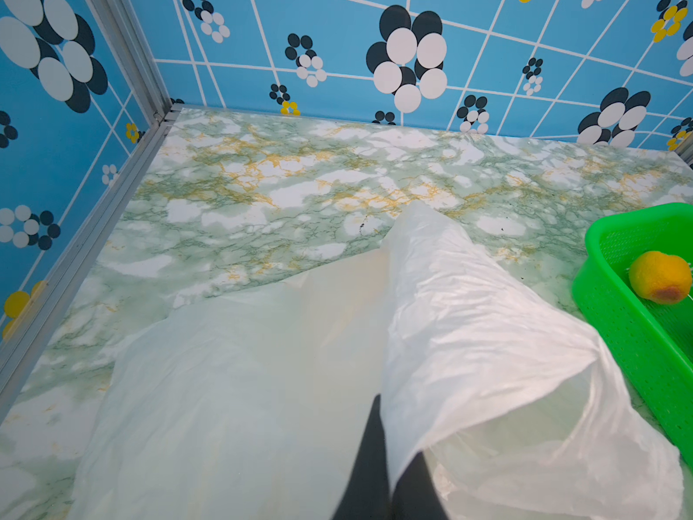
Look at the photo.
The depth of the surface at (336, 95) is 57 centimeters.
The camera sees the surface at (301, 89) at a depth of 57 centimeters.
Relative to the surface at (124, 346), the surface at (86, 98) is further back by 12 centimeters.
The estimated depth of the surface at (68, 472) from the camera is 29 centimeters.
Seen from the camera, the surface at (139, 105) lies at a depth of 57 centimeters.
